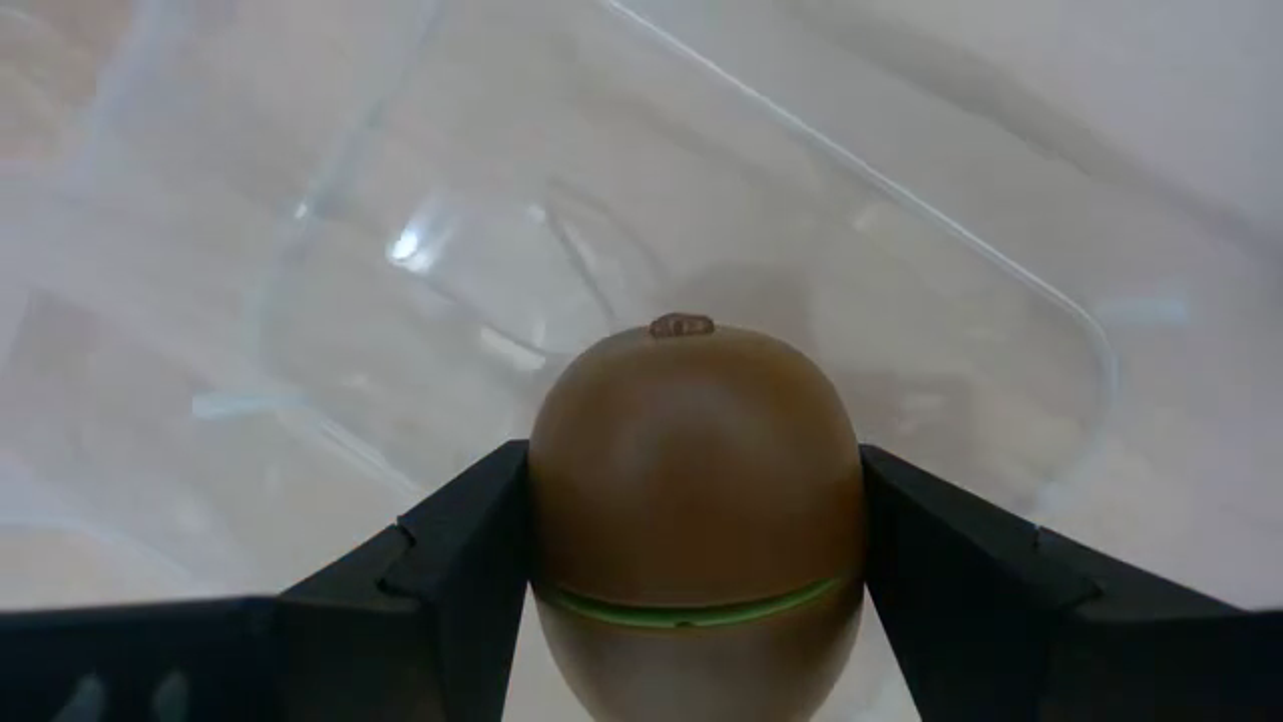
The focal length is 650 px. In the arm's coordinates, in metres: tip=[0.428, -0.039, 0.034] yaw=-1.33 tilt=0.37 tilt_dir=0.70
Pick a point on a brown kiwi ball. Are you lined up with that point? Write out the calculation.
Brown kiwi ball: pixel (696, 472)
Where the gripper would land: (706, 480)
Gap right in the image ≈ 0.000 m
Gap up in the image ≈ 0.006 m
Image right, in the arm's axes = (cos(yaw), sin(yaw)) = (cos(-1.33), sin(-1.33)) = (0.238, -0.971)
Image up, in the arm's axes = (-sin(yaw), cos(yaw)) = (0.971, 0.238)
Move = gap right × image right + gap up × image up = 0.000 × (0.238, -0.971) + 0.006 × (0.971, 0.238) = (0.006, 0.001) m
Goal = tip + move = (0.428, -0.039) + (0.006, 0.001) = (0.434, -0.038) m
Length of the move = √(0.006² + 0.001²) = 0.006 m
Lined up (within 0.02 m)? 0.006 < 0.02, so yes
